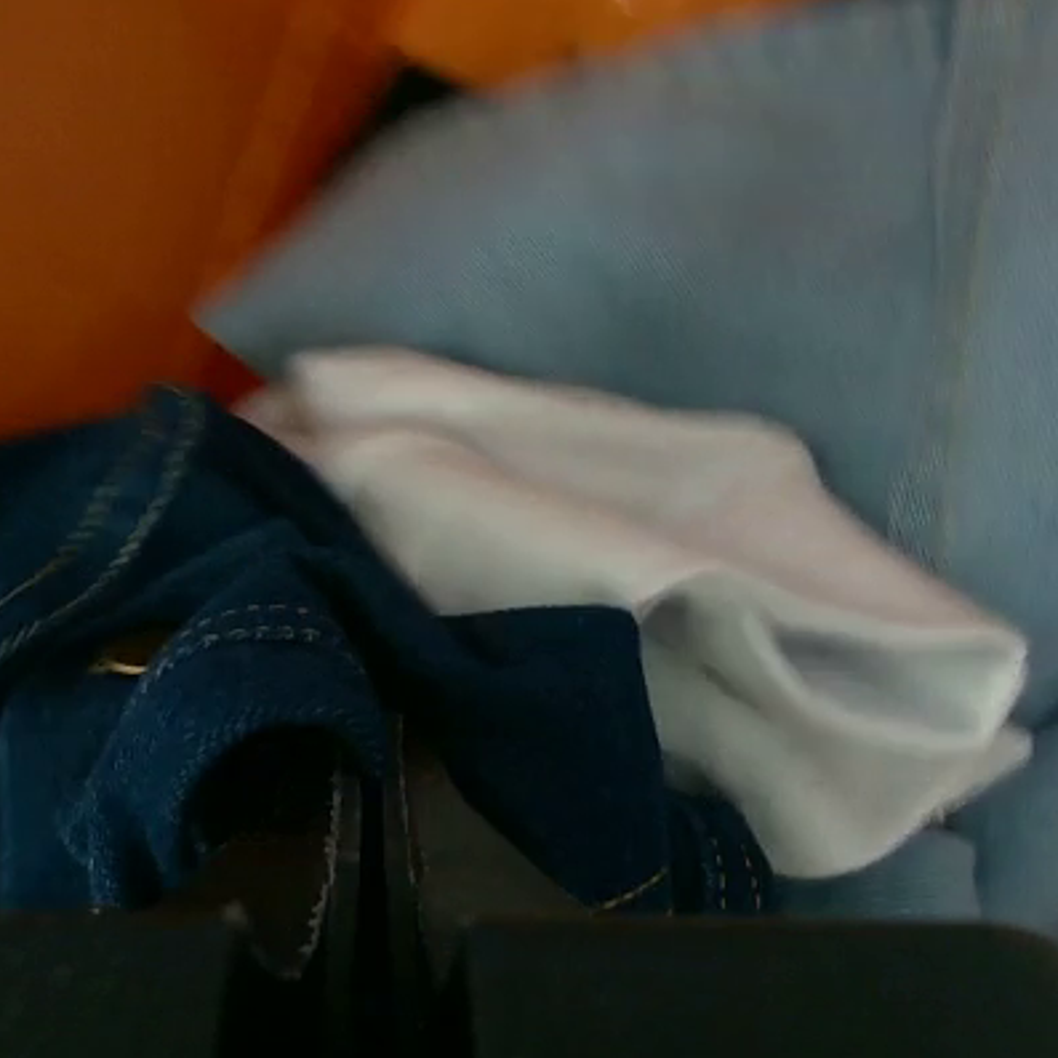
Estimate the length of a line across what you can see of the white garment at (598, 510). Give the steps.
Physical span ~ 13.3 cm
Edge pixels: (388, 349), (968, 793)
Span in the image = sqrt((968 - 388)**2 + (793 - 349)**2) = 730 px
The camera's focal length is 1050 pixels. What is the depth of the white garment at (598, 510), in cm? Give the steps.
Depth = focal length * physical span / span in the image = 1050 * 13.3 / 730 = 19.1 cm
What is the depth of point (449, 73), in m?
0.286
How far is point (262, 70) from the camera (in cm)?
24.8
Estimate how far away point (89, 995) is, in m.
0.032
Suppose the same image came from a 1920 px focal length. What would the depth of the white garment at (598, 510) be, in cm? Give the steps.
Depth = focal length * physical span / span in the image = 1920 * 13.3 / 730 = 35.0 cm
